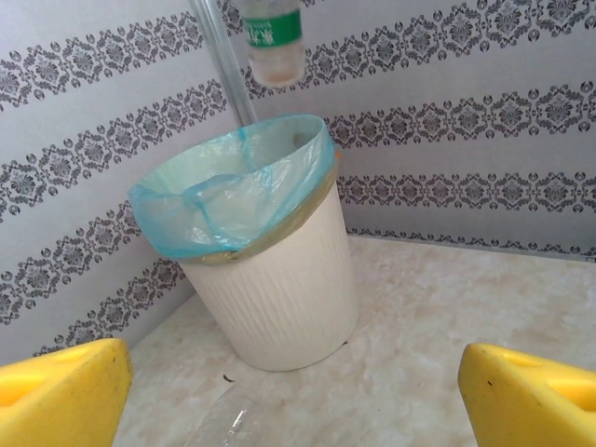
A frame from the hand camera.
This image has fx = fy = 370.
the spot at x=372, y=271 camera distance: 66.0 cm.
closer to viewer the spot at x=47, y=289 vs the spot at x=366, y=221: The spot at x=47, y=289.
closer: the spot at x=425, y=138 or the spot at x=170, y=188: The spot at x=170, y=188.
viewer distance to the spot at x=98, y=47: 61.2 cm.
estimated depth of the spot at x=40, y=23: 54.8 cm.
